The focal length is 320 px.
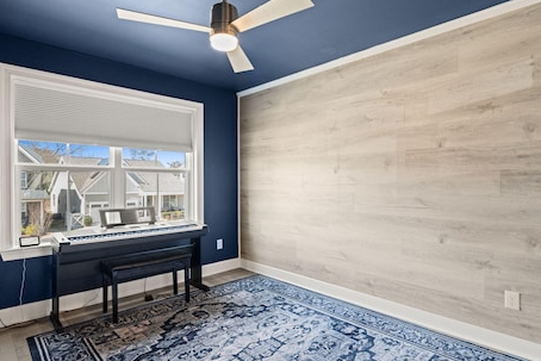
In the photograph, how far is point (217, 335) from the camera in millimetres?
2521

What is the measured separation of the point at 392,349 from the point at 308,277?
1.40 m

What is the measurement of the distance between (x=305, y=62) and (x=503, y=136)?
194cm

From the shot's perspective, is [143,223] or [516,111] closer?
[516,111]

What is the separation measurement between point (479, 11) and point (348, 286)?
2.63 m

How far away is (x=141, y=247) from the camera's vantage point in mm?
3427

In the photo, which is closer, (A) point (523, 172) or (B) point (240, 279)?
(A) point (523, 172)

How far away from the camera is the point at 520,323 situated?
2.26 meters

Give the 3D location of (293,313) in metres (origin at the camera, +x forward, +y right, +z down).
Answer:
(2.94, 0.21, 1.24)

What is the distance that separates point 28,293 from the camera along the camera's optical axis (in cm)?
279

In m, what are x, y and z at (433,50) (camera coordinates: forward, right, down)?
(2.70, 1.36, -1.09)

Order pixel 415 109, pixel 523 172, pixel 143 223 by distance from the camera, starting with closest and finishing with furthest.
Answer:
pixel 523 172
pixel 415 109
pixel 143 223

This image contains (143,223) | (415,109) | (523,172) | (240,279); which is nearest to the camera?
(523,172)

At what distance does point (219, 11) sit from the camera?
75.4 inches

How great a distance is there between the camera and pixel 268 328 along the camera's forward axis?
8.71 ft

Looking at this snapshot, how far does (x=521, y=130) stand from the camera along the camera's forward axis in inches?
89.8

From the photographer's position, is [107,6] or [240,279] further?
[240,279]

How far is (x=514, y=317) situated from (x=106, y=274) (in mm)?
3352

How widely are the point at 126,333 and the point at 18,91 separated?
2353 mm

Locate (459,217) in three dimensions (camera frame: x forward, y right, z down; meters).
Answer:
(2.55, 1.49, 0.29)

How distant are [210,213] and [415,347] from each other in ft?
9.01

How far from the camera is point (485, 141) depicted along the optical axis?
2432mm

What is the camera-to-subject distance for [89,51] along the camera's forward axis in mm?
3080
